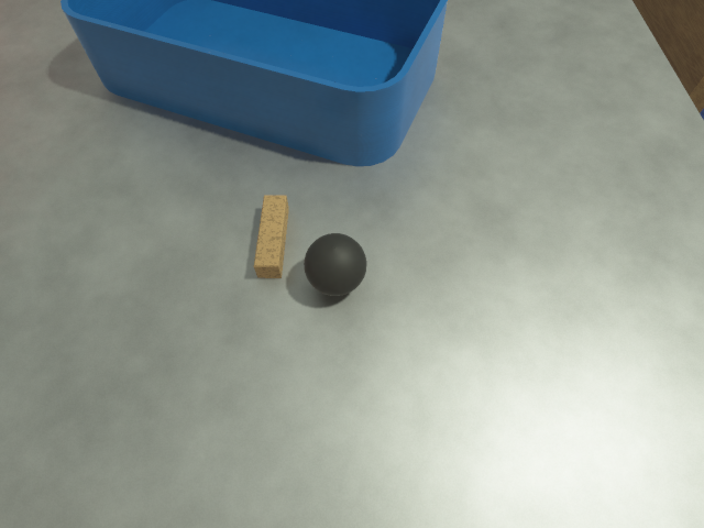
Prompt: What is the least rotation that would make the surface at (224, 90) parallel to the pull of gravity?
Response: Approx. 0 deg.

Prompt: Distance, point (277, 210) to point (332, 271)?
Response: Approx. 8.0 centimetres.

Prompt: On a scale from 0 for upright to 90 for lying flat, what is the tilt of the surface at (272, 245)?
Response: Approx. 90 deg.

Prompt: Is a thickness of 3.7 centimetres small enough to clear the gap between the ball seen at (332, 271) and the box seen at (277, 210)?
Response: No.

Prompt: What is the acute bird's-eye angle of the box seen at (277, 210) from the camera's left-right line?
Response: Approx. 89 deg.

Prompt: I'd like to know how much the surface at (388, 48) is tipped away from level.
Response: Approx. 1 deg.

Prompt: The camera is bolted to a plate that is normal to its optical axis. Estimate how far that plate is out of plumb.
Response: Approx. 59 deg.

